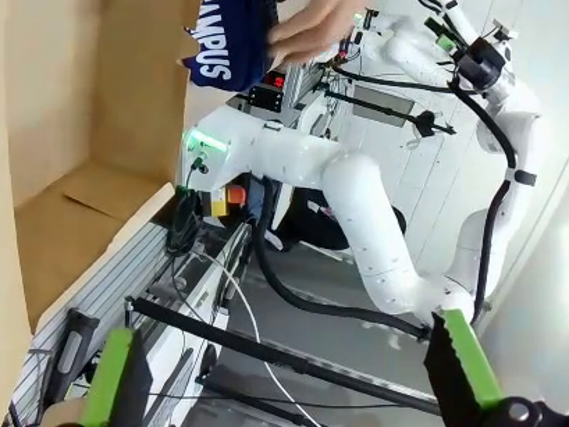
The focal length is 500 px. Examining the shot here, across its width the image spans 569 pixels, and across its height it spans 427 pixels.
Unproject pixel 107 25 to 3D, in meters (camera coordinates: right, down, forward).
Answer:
(-0.133, -0.142, 0.348)

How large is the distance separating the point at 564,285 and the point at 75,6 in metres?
3.489

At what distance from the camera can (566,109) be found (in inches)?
129.56

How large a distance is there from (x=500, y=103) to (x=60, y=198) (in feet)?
2.981

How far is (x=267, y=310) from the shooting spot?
3.963m

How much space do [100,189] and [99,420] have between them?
0.968ft

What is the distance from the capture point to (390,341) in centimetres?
385.3

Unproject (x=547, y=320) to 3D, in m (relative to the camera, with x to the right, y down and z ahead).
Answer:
(1.833, 0.748, 3.140)

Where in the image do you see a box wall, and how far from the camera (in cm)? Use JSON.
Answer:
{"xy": [99, 29], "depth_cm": 35.1}

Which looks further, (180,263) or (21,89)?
(180,263)

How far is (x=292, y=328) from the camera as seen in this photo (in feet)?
12.551

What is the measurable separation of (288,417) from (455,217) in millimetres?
2066

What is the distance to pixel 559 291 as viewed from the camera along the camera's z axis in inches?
122.19

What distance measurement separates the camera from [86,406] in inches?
4.10

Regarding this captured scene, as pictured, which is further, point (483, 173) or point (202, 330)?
point (483, 173)

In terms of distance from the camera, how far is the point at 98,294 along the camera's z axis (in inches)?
33.10

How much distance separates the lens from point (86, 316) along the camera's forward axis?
0.803 metres

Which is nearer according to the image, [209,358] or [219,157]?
[219,157]
